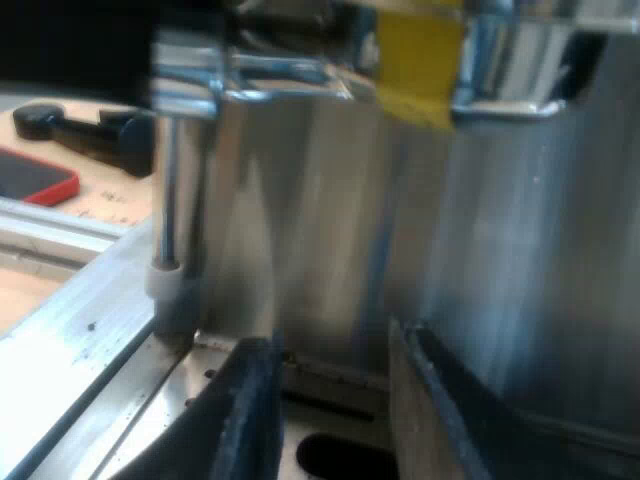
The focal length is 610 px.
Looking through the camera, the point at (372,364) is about 24 centimeters away.
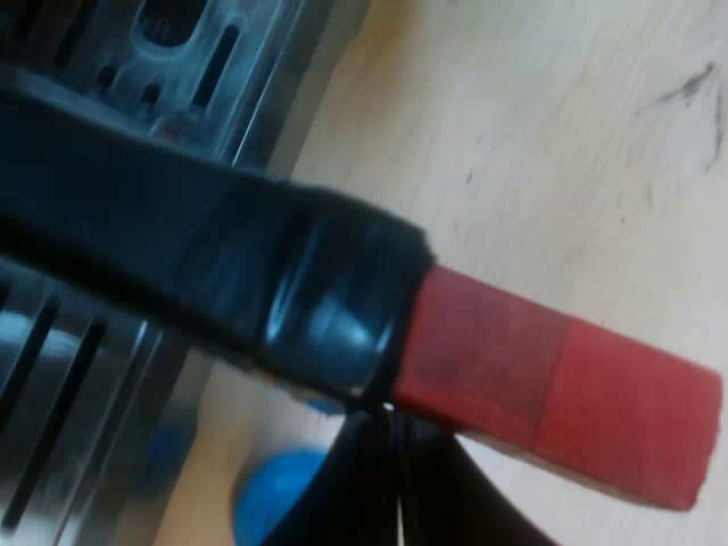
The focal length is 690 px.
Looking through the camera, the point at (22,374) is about 21 centimeters away.
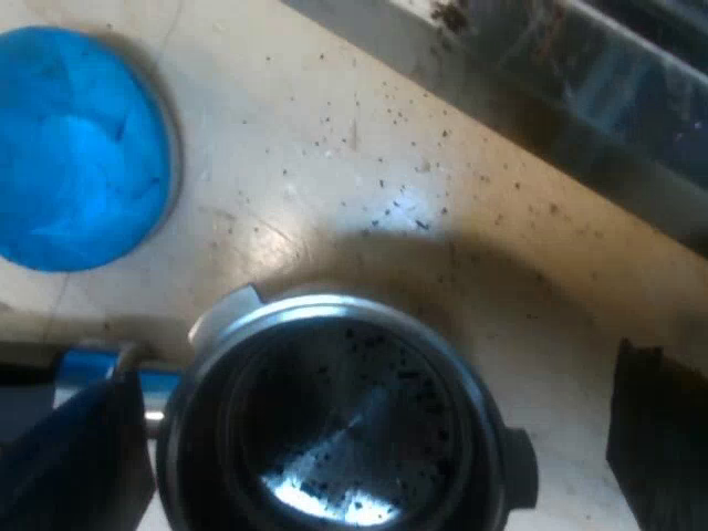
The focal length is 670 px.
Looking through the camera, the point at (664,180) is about 9 centimeters away.
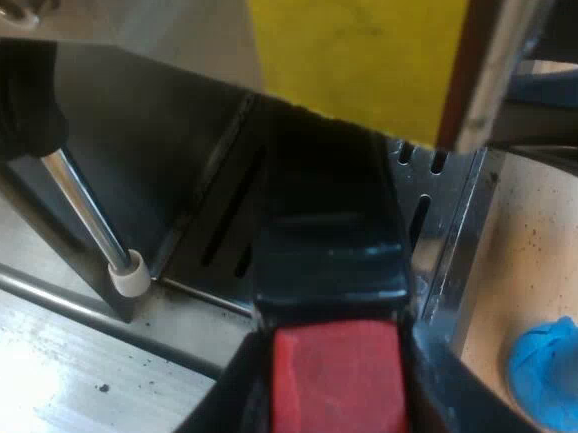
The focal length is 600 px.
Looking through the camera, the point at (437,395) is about 9 centimeters away.
